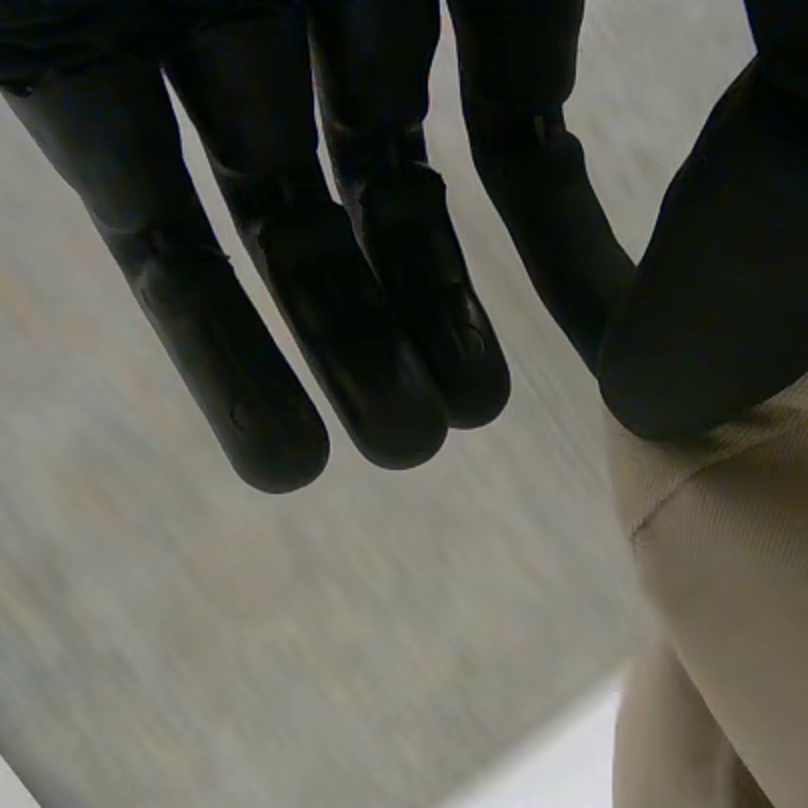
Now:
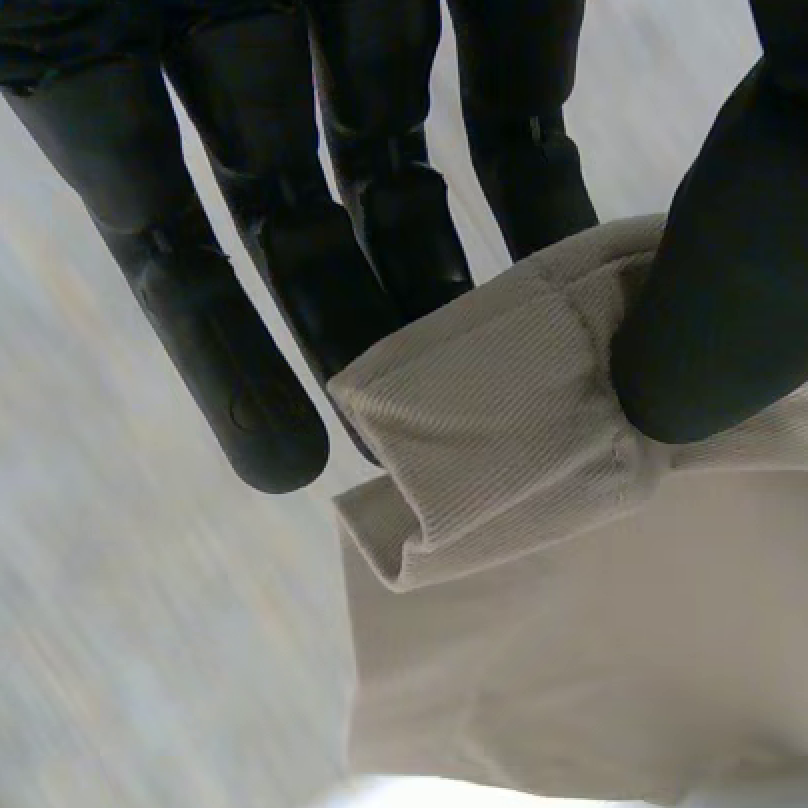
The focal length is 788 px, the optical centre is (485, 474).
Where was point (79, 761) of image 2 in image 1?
out of view
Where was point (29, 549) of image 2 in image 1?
[131, 636]
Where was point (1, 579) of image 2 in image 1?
[109, 663]
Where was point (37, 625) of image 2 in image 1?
[139, 701]
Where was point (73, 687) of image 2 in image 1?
[171, 753]
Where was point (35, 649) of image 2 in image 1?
[138, 721]
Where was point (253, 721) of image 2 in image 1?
[324, 777]
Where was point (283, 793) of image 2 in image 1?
out of view
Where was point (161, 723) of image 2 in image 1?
[246, 781]
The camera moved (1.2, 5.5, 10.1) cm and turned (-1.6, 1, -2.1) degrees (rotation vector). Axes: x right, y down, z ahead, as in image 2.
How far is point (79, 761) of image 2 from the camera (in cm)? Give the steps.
In image 1: out of view, so can't triangulate
Depth: about 57.6 cm
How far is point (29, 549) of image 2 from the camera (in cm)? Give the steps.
In image 1: (131, 636)
Lens distortion: small
With the camera's turn undone = (131, 636) rotated by (1.6, -1, 2.1) degrees = (111, 601)
Parallax in x = 111 - 29 = 82 px
Pixels from centre = 111 - 485 = -374 px
Depth = (focal length * move right - pixels from centre * move ahead) / parallax = (788 * 1.2 - (-374) * 10.1) / 82 = (945.6 - (-3777.4)) / 82 = 4723 / 82 = 57.6 cm
